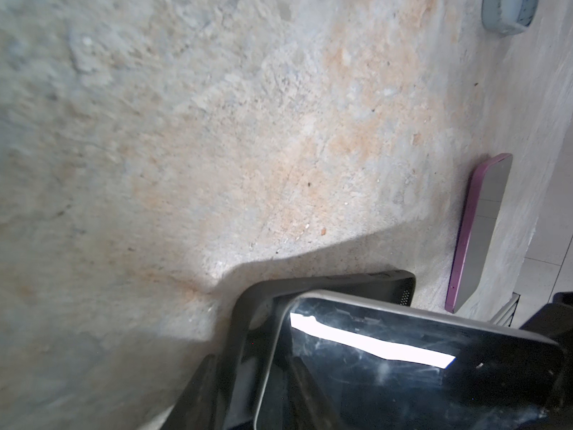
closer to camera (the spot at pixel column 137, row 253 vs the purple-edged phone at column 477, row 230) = spot at pixel column 137, row 253
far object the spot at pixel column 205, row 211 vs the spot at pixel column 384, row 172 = spot at pixel column 384, row 172
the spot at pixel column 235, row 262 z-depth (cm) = 8.9
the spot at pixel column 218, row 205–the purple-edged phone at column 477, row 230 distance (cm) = 26.5
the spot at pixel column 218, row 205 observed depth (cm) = 8.0
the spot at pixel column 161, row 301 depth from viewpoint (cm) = 7.2
